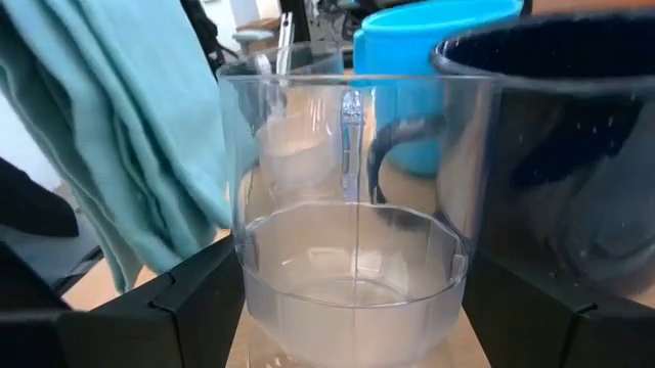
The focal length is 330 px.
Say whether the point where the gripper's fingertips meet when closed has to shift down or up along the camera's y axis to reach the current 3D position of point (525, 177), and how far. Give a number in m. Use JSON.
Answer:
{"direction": "up", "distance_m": 0.021}

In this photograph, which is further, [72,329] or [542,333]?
[542,333]

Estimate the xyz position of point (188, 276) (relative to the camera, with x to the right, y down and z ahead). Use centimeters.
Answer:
(-3.0, 2.0, 7.3)

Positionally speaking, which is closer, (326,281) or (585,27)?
(326,281)

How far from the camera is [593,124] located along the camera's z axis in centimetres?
8.2

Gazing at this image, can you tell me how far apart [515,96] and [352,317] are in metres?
0.070

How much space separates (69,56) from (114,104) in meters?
0.015

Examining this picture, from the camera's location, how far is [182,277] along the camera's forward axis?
73 millimetres

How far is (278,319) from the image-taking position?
0.282ft

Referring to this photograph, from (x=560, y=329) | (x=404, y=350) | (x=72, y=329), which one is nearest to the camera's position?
(x=72, y=329)

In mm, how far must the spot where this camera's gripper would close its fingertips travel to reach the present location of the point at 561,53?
126

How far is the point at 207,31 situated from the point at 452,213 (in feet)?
2.430

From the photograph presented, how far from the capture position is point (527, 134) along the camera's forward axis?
0.089 meters

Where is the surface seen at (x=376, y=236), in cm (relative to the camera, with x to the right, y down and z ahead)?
(1.3, 1.2, 8.0)

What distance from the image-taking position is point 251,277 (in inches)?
3.53

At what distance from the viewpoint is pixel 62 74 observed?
0.083 m

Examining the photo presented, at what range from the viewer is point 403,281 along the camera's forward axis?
8.2 cm

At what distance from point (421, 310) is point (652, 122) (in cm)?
7.2

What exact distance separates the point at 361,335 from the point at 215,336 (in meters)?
0.035

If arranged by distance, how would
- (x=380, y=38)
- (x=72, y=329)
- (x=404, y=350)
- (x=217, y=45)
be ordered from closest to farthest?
(x=72, y=329) < (x=404, y=350) < (x=380, y=38) < (x=217, y=45)

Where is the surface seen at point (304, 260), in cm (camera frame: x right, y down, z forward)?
(-0.5, 1.8, 8.3)

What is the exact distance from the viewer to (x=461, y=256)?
3.45 inches

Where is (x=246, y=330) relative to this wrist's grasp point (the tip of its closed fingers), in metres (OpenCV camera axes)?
(-0.046, 0.047, 0.040)

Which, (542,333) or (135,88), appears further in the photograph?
(135,88)

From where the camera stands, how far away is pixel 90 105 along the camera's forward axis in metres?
0.089

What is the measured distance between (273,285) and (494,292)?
2.17 inches

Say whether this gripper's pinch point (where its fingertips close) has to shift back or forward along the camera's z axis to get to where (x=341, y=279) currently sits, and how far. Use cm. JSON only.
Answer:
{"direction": "back", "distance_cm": 2.8}
